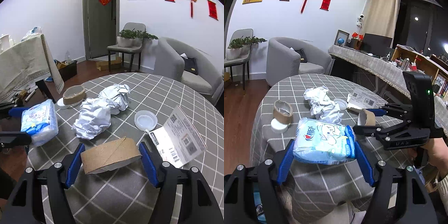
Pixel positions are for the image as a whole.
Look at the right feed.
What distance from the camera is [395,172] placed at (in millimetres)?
68

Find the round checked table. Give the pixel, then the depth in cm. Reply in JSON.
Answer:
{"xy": [308, 82], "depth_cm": 34.5}

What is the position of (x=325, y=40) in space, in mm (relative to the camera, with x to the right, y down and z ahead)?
(-138, -1172, 1440)

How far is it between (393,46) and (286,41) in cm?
145.8

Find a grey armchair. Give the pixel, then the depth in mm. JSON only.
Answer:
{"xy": [294, 60], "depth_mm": 751}

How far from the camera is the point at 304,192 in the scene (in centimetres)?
11.6

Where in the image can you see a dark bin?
(257,203)

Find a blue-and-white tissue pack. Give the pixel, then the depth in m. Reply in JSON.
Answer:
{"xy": [326, 143], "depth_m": 0.106}

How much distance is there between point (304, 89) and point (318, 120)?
0.657 ft

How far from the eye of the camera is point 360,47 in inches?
63.35

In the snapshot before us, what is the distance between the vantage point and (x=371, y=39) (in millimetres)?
1368

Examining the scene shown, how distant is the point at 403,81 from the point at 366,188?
0.911 meters

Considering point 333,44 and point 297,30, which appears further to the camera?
point 333,44

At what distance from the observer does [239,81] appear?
1046 millimetres

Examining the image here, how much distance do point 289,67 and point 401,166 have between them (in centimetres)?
94.8

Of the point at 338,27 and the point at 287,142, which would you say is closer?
the point at 287,142

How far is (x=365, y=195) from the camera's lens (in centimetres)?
11.5

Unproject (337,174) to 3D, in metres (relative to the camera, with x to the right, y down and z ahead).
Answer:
(0.005, 0.089, 0.131)

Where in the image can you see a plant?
[237, 43]

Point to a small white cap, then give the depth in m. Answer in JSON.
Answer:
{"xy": [279, 126], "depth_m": 0.152}

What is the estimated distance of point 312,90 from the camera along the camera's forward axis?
0.226m

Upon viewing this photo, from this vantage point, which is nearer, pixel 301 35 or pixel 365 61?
pixel 365 61

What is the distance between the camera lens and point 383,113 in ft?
0.718
